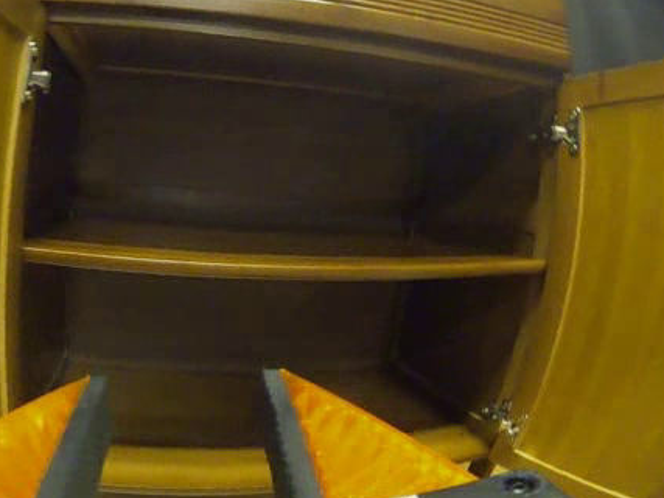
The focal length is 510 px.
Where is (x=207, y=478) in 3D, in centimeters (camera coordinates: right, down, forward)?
(-11.2, 29.1, 48.5)

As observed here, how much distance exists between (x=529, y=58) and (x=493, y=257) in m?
0.244

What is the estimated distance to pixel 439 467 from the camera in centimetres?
10.4

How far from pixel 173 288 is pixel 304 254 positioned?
1.141 ft

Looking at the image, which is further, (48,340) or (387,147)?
(387,147)

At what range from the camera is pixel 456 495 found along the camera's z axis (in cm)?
8.6

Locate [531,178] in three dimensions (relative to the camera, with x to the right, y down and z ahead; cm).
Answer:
(24.1, -8.1, 55.8)

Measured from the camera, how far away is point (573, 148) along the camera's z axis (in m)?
0.469

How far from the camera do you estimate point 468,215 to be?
2.293 ft

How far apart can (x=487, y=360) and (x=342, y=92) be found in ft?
1.650

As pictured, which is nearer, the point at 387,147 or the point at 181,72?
the point at 181,72

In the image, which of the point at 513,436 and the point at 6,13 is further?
the point at 513,436

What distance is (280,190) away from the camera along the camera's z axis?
793 mm

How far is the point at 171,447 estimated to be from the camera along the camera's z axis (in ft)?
1.768

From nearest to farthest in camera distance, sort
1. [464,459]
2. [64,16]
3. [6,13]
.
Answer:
[6,13]
[64,16]
[464,459]

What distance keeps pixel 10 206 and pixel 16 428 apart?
28.6cm

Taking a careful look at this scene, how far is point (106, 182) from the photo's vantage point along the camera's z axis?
2.334 feet

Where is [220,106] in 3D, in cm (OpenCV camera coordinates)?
(-16.8, -24.8, 72.1)

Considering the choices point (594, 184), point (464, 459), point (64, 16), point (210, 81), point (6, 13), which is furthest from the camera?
point (210, 81)

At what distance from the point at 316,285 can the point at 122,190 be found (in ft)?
1.198

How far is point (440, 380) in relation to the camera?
0.743 meters

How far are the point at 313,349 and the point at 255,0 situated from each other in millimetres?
671

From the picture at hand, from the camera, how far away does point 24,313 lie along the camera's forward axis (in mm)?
374
